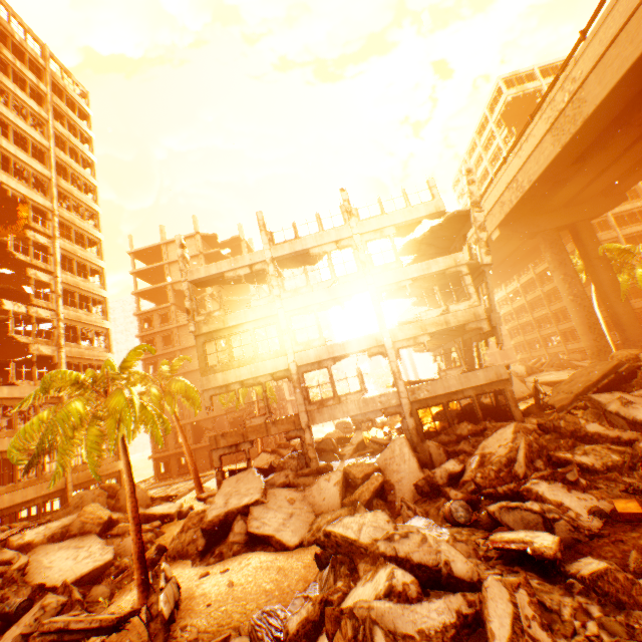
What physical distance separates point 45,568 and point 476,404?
64.7 ft

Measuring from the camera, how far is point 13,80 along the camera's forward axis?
27344mm

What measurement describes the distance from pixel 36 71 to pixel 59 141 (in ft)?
18.2

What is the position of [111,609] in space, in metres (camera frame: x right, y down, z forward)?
(-6.88, 9.48, 10.55)

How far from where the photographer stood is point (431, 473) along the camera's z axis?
1142 cm

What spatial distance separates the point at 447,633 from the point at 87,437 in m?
12.1

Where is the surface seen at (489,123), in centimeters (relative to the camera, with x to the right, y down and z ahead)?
(2689, -3155, 5138)

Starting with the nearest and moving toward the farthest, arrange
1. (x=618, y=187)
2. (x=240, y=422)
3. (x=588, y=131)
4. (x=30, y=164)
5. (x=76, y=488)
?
1. (x=588, y=131)
2. (x=76, y=488)
3. (x=30, y=164)
4. (x=618, y=187)
5. (x=240, y=422)

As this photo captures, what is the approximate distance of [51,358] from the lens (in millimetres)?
24172

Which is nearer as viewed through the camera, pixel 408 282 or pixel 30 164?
pixel 408 282

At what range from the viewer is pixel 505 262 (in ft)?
137

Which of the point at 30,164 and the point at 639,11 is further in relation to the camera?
the point at 30,164

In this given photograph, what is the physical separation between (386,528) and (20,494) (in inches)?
876

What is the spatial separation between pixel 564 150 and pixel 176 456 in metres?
46.7

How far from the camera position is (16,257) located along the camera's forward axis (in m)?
22.1

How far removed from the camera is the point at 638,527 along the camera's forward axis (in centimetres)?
627

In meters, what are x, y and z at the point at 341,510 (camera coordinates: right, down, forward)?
(0.74, 6.82, 11.58)

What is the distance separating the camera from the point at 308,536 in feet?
36.0

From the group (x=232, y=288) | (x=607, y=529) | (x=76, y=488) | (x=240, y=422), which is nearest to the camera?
(x=607, y=529)

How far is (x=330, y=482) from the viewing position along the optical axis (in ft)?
43.7

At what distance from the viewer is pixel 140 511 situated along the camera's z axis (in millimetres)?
18781

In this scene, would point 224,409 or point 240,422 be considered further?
point 240,422

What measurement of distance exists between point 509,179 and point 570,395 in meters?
18.4
